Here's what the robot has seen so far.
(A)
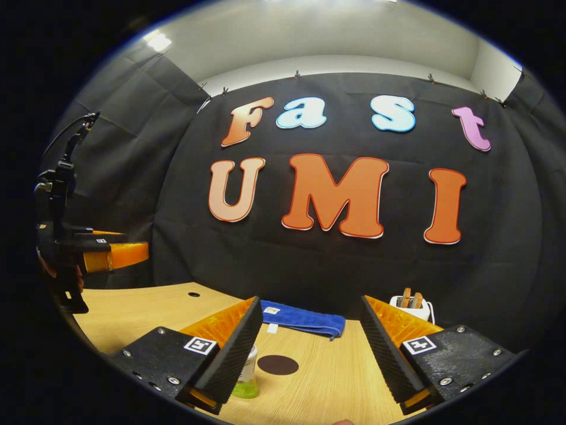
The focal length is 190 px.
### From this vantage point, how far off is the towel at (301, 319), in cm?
about 51.3 cm

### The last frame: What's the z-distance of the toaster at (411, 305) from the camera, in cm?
about 36.1 cm

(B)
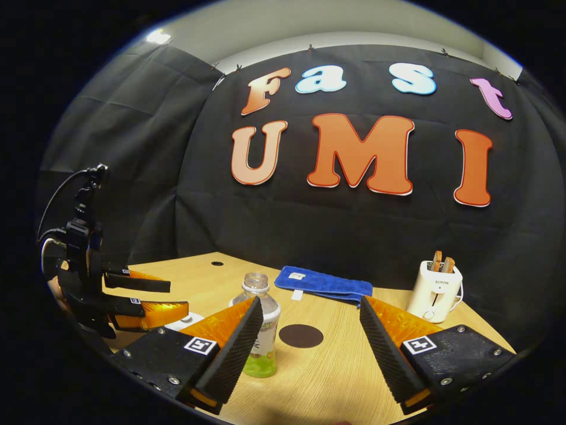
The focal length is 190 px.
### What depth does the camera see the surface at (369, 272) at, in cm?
about 52.7 cm

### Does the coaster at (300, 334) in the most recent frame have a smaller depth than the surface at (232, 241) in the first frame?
yes

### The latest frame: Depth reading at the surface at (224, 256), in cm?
about 80.7 cm

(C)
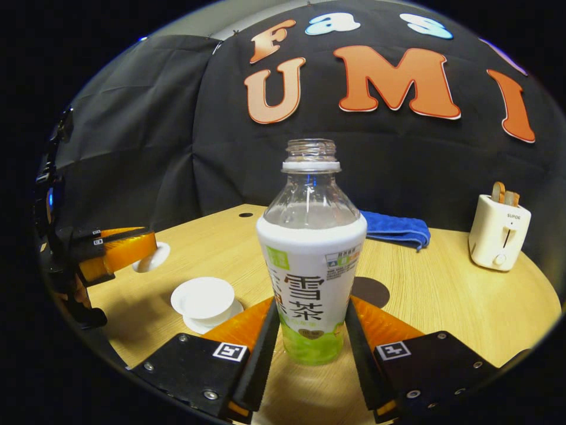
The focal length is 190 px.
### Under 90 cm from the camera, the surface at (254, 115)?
yes

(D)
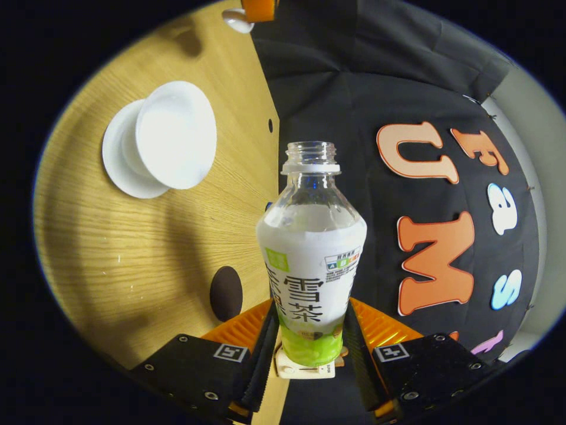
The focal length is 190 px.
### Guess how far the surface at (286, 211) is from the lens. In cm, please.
about 8.1 cm

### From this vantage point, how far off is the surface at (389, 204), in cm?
about 47.2 cm

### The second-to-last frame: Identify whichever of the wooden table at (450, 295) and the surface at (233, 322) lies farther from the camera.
the wooden table at (450, 295)

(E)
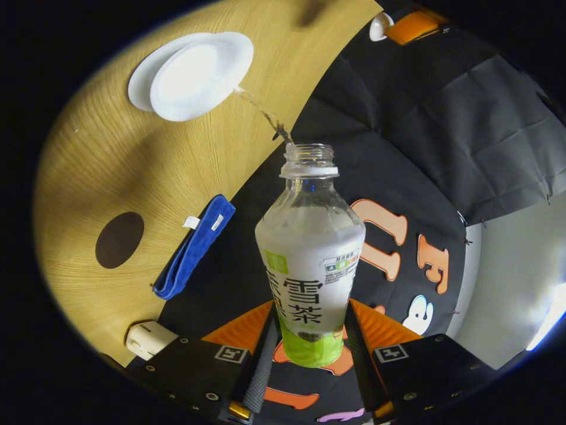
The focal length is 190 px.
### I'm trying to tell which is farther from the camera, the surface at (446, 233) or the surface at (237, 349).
the surface at (446, 233)

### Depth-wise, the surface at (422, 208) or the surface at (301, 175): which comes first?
the surface at (301, 175)

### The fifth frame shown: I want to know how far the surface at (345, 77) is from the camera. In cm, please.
about 57.5 cm

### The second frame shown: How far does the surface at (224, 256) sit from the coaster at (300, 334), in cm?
about 58.7 cm

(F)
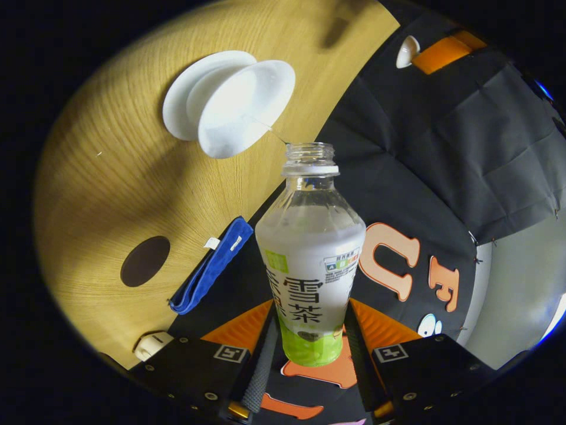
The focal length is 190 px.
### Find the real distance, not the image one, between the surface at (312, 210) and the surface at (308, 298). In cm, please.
about 4.5 cm

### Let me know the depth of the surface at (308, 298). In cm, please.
about 7.7 cm

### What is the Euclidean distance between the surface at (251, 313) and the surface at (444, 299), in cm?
about 94.6 cm

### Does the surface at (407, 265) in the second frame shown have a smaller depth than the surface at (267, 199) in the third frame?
yes

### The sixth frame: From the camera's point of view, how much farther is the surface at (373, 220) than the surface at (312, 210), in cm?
about 55.4 cm

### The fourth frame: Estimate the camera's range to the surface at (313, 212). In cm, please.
about 7.7 cm

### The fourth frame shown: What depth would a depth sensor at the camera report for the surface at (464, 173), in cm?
about 41.9 cm

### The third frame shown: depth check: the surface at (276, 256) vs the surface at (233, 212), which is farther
the surface at (233, 212)

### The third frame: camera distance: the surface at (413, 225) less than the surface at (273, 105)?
yes

